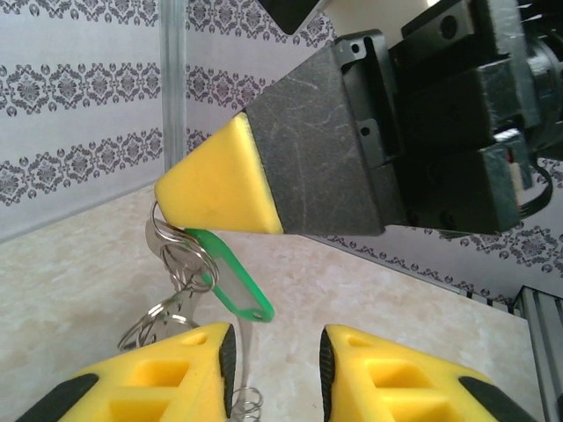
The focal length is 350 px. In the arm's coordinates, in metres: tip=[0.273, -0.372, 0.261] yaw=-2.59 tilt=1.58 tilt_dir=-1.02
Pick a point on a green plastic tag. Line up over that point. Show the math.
Green plastic tag: pixel (237, 290)
Going straight down, the gripper lands: below the image
Offset right in the image ≈ -0.013 m
Offset up in the image ≈ 0.026 m
Image right, in the arm's axes = (cos(yaw), sin(yaw)) = (cos(-2.59), sin(-2.59)) = (-0.852, -0.524)
Image up, in the arm's axes = (-sin(yaw), cos(yaw)) = (0.524, -0.852)
Move = offset right × image right + offset up × image up = -0.013 × (-0.852, -0.524) + 0.026 × (0.524, -0.852) = (0.025, -0.015) m
Target = tip + move = (0.273, -0.372) + (0.025, -0.015) = (0.298, -0.387) m
Distance to move = √(0.025² + (-0.015)²) = 0.029 m
Lined up before moving (within 0.02 m)? 0.029 ≥ 0.02, so no
